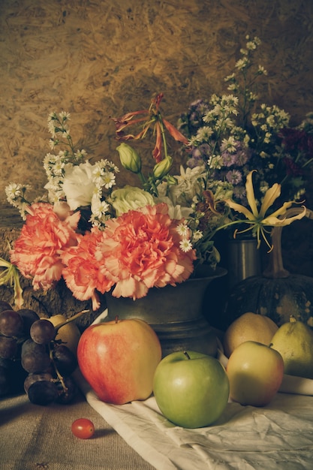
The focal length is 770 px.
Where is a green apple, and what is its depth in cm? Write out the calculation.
Position in the image: (191, 388)
Edge pixels: (166, 356), (215, 420)
Apparent span = sqrt((215 - 166)^2 + (420 - 356)^2) = 81 px
Real span ≈ 7.2 cm
Depth = focal length * real span / apparent span = 770 * 7.2 / 81 = 68.4 cm
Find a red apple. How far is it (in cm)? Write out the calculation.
Position in the image: (119, 360)
Edge pixels: (113, 320), (126, 402)
Apparent span = sqrt((126 - 113)^2 + (402 - 320)^2) = 83 px
Real span ≈ 8.0 cm
Depth = focal length * real span / apparent span = 770 * 8.0 / 83 = 74.2 cm
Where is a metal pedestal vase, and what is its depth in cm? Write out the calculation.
Position in the image: (173, 314)
Edge pixels: (107, 302), (206, 320)
Apparent span = sqrt((206 - 107)^2 + (320 - 302)^2) = 101 px
Real span ≈ 10.5 cm
Depth = focal length * real span / apparent span = 770 * 10.5 / 101 = 80.0 cm
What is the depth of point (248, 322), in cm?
85.5
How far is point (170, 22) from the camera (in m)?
1.078
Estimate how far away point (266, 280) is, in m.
0.947
